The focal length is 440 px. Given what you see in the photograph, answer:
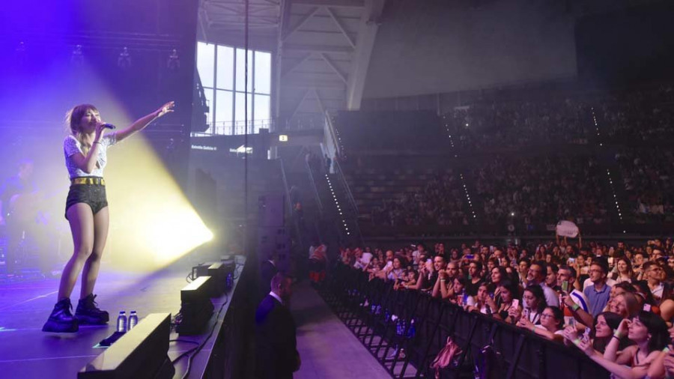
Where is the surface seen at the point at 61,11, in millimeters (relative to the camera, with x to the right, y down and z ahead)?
(-5994, -3863, 9477)

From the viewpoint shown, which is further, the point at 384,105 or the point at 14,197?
the point at 384,105

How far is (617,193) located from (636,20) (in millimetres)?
10359

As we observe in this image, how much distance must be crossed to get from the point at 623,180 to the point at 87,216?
2219 cm

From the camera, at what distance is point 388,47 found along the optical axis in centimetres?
2288

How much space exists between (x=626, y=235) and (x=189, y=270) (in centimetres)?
1613

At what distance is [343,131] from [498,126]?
8379mm

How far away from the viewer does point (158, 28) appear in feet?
32.9

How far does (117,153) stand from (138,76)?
1844mm

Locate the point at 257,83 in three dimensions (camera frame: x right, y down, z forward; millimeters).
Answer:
(-5594, -7502, 30891)

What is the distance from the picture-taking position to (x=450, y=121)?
24.0 metres

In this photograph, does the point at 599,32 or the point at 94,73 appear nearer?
the point at 94,73

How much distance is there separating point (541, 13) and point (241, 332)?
23.9m

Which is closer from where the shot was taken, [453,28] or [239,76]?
[453,28]

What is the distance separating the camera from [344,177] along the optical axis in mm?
19000

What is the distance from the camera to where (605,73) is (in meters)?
23.6

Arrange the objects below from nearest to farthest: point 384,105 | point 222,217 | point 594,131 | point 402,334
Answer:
point 402,334, point 222,217, point 594,131, point 384,105

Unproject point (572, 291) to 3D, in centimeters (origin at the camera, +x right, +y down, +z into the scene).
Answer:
(273, 118, 505)

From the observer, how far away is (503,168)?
20.9 metres

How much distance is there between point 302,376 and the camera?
19.8ft

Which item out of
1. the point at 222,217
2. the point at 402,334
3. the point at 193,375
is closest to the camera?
the point at 193,375

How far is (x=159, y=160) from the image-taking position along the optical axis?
31.3ft

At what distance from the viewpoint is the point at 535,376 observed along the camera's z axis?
345 centimetres
